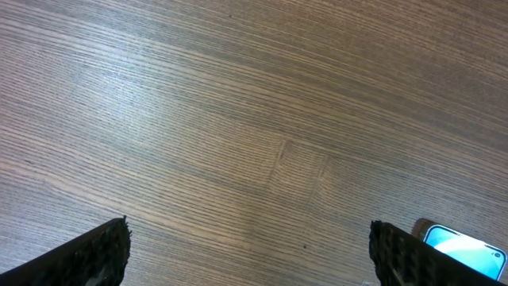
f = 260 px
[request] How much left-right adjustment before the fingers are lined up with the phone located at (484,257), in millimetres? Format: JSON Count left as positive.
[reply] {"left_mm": -190}
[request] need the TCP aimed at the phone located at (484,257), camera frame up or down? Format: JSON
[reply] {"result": "down"}
